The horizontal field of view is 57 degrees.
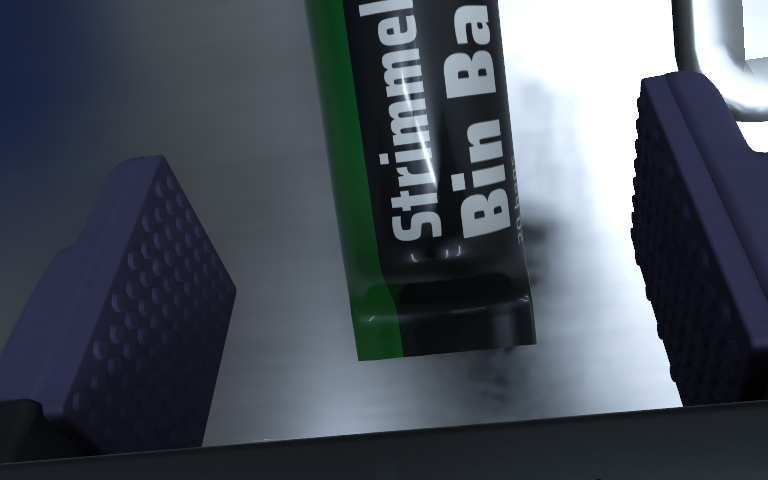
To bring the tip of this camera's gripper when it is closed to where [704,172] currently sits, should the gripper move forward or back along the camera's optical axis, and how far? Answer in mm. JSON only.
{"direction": "back", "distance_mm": 37}

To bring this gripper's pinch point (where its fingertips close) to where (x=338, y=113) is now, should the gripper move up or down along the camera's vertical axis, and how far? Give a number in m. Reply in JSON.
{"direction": "up", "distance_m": 0.023}

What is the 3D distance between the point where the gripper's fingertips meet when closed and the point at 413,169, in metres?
0.037

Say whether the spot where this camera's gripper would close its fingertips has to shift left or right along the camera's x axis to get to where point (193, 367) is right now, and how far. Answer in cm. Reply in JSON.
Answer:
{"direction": "left", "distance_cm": 3.9}

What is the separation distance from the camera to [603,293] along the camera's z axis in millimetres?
219

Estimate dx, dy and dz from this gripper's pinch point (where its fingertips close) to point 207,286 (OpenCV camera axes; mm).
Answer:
(-38, 17, 3)

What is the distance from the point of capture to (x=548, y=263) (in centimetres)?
21.9

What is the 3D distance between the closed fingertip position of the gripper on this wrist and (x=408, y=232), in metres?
0.039

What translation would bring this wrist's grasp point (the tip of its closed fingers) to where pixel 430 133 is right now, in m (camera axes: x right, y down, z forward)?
(0.006, -0.017, 0.034)

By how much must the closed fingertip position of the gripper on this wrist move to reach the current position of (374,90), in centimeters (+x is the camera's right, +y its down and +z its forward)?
(-0.7, -2.7, 3.4)

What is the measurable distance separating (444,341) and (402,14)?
93 mm

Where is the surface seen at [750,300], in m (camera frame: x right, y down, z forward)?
(0.041, 0.007, 0.079)

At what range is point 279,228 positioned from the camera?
9.01 inches

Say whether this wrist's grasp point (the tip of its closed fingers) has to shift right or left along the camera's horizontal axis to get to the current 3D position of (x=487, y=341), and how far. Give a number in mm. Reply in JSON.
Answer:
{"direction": "right", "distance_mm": 25}

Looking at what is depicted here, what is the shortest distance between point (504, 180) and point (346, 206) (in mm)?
40

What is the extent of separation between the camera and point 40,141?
0.770 ft

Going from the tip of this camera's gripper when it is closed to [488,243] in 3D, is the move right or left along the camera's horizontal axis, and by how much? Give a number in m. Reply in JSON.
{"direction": "right", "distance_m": 0.021}

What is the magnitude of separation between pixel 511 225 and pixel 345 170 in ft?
0.145

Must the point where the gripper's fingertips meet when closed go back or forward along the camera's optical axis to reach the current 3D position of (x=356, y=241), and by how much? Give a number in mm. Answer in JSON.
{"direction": "forward", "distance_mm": 47}

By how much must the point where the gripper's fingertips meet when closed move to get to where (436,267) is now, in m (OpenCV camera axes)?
(0.008, 0.014, 0.041)
